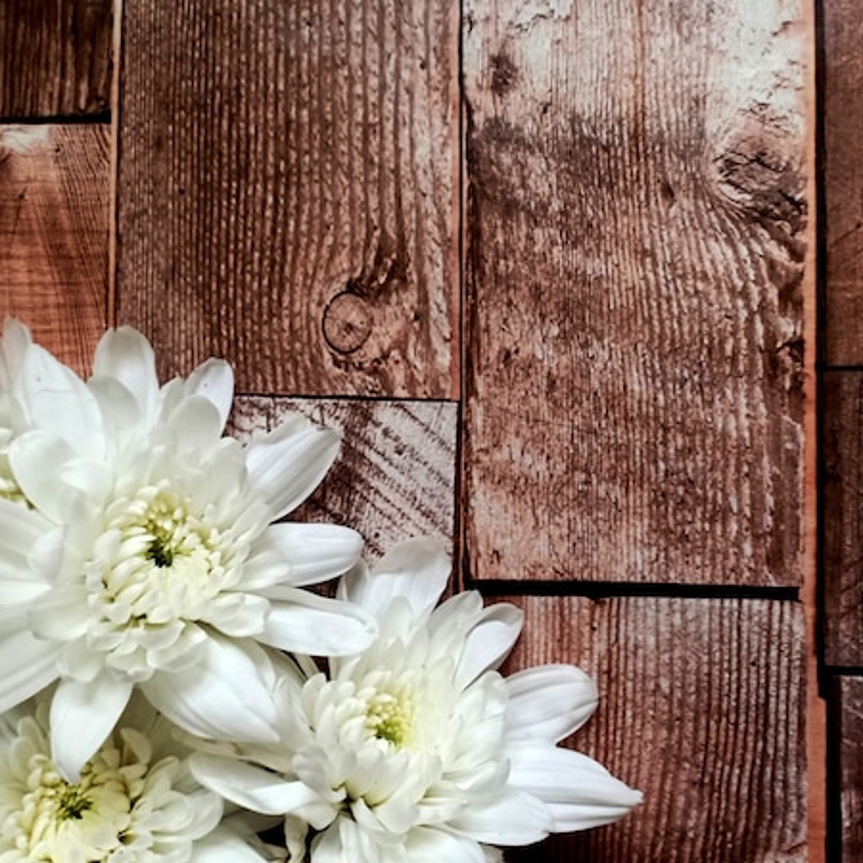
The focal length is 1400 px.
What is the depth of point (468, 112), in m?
0.30
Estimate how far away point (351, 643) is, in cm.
26.8
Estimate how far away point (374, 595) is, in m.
0.28
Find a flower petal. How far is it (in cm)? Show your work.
Position in the image: (221, 693)
Endpoints: (140, 685), (275, 699)
Size in the image = √((275 - 140)² + (699 - 685)²) = 136 px
Actual size ≈ 2.5 cm
Depth = focal length × actual size / size in the image = 1400 × 2.5 / 136 = 25.7 cm
